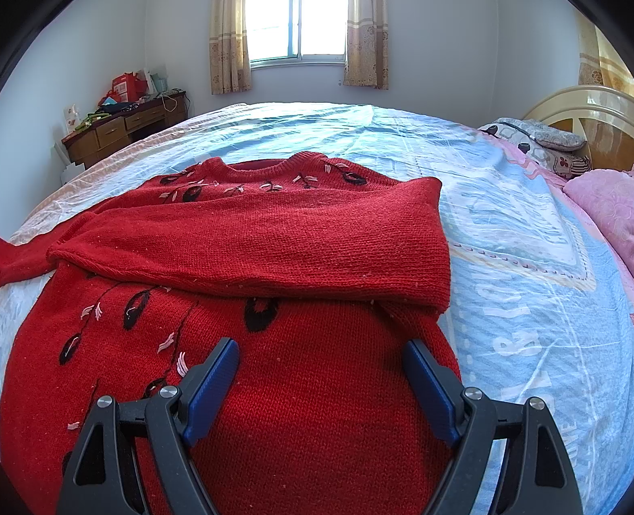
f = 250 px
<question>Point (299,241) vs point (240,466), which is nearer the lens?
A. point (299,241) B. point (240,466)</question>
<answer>B</answer>
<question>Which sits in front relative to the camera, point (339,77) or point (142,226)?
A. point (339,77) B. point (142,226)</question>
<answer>B</answer>
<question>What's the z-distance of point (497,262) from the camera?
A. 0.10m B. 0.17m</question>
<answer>B</answer>
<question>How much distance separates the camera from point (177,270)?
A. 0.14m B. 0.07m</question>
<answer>A</answer>
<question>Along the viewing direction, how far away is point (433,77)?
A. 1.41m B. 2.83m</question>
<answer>A</answer>
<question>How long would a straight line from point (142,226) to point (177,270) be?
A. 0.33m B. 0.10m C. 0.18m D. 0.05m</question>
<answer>B</answer>
